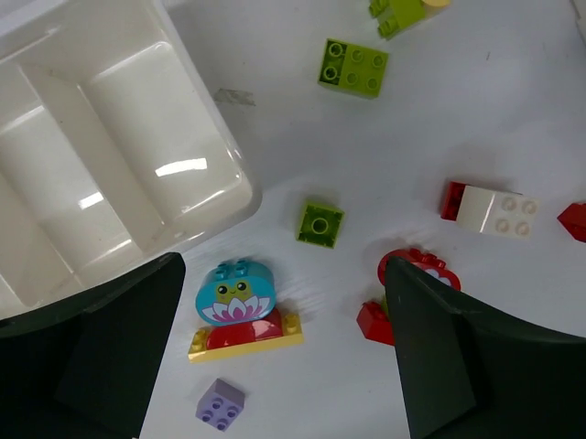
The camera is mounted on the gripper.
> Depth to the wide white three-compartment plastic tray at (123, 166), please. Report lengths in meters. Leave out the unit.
0.271
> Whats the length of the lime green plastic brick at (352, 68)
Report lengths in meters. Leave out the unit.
0.045
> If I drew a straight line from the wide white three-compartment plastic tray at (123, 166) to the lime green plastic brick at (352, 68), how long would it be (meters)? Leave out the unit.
0.186
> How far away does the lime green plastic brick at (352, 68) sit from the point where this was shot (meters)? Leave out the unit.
0.260
